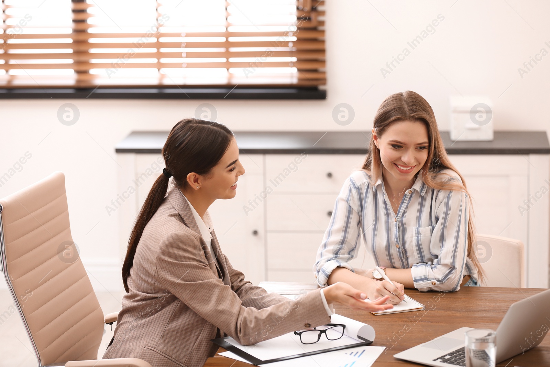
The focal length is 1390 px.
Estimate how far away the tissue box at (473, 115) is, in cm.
612.8
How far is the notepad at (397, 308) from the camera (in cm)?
444.0
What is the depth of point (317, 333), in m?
4.275
